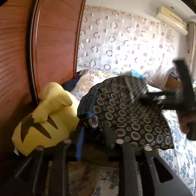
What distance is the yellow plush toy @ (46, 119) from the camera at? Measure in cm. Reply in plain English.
From the lens, the yellow plush toy @ (46, 119) is about 26.1cm away.
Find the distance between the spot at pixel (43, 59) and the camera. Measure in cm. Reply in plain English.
From where the picture was taken, the spot at pixel (43, 59) is about 44.3cm away.
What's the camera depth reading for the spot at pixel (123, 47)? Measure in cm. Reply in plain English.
The distance from the camera to the spot at pixel (123, 47) comes out to 162.0cm.
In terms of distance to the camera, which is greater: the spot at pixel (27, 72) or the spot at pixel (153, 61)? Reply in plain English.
Between the spot at pixel (153, 61) and the spot at pixel (27, 72), the one that lies farther from the camera is the spot at pixel (153, 61).
